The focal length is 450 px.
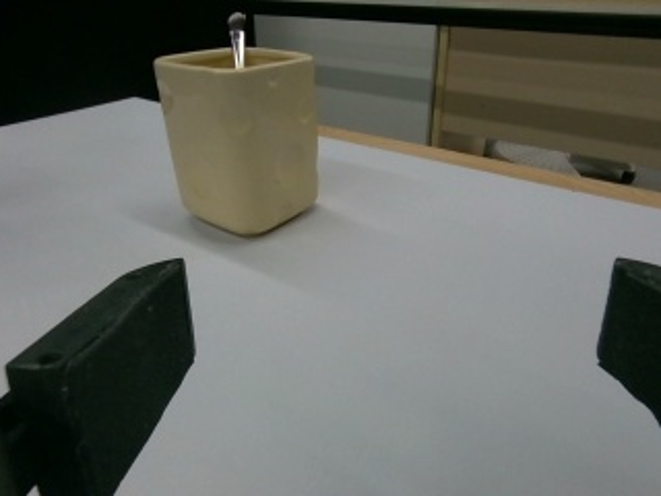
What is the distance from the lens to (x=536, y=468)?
6.28 inches

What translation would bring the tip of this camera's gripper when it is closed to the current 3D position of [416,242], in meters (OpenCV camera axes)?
(0.043, -0.010, 0.188)

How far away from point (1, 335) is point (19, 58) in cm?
91.3

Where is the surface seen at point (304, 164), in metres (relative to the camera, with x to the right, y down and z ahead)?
(-0.017, -0.058, 0.313)

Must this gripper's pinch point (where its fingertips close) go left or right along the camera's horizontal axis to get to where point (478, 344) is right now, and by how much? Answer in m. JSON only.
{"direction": "right", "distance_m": 0.057}

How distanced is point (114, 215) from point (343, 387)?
0.239 m

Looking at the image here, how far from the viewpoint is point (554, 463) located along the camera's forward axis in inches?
6.32

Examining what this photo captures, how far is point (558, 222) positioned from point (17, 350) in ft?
1.108

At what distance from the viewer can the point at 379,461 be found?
16.5 cm

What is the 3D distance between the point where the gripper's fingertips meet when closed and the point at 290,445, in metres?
0.097

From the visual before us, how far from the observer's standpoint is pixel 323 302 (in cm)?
24.7

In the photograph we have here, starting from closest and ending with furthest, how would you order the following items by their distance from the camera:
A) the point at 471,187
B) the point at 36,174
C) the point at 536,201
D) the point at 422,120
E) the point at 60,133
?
the point at 536,201
the point at 471,187
the point at 36,174
the point at 60,133
the point at 422,120

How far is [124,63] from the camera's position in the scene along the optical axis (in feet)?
3.608

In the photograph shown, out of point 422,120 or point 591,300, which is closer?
point 591,300

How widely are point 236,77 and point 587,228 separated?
0.257 m

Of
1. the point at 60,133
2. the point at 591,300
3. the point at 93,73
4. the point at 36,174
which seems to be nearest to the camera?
the point at 591,300

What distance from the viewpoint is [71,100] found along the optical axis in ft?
3.315

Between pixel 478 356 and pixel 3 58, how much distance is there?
1059 mm

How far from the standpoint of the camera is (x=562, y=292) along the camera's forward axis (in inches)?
9.79

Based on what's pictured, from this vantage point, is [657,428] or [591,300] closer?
[657,428]

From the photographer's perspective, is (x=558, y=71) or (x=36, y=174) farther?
(x=558, y=71)

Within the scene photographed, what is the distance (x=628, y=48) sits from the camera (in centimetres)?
109.7

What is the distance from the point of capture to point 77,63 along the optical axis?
3.298 feet

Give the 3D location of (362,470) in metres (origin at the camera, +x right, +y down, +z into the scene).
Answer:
(0.012, 0.081, 0.162)

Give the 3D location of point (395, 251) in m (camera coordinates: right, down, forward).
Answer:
(0.043, 0.002, 0.292)

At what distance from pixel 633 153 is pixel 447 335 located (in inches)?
51.24

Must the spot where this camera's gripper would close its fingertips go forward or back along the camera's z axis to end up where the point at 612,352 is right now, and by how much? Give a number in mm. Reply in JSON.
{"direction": "back", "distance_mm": 24}
